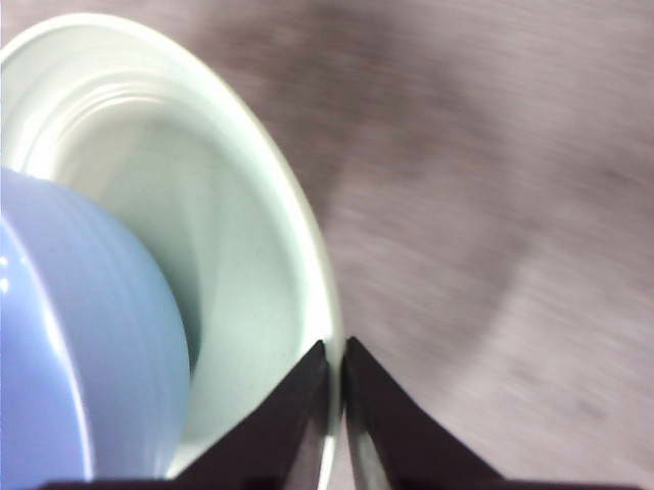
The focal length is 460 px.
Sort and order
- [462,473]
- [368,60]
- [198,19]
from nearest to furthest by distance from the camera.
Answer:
[462,473] < [368,60] < [198,19]

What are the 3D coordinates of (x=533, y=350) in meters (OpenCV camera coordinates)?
(0.074, 0.040, 0.172)

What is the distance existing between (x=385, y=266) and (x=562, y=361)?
7.4 centimetres

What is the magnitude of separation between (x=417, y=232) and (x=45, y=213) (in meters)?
0.13

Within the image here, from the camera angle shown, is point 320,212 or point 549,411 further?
point 320,212

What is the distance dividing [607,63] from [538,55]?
22 millimetres

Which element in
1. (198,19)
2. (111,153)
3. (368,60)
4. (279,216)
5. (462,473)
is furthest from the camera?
(198,19)

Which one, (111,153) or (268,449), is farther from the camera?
(111,153)

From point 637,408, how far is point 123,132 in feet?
0.67

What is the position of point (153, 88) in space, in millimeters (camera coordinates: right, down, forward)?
(-59, -51, 151)

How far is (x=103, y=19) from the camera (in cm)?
13.8

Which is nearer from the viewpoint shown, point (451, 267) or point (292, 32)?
point (451, 267)

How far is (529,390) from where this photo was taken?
17.4 centimetres

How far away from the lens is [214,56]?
221mm

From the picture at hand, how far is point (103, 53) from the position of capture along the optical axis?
14.8 centimetres

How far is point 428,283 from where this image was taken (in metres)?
0.19

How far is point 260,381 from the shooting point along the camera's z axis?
152mm

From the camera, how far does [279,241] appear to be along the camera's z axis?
14.4 cm

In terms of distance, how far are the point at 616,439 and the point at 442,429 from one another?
0.406 ft

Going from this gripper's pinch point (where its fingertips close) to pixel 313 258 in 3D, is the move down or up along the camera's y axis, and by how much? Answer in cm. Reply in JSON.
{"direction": "up", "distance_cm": 2.6}

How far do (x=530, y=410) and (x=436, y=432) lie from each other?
0.384 ft

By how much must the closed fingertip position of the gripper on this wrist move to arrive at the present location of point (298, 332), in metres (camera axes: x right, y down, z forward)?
(-0.012, -0.002, 0.021)

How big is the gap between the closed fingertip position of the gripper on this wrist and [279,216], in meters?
0.05

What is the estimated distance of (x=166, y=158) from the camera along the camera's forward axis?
0.16m

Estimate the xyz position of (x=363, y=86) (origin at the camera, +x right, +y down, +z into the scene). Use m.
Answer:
(0.012, -0.065, 0.191)

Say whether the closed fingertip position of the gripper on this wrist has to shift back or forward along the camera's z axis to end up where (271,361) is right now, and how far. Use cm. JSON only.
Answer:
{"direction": "forward", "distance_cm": 2.7}

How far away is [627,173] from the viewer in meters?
0.15
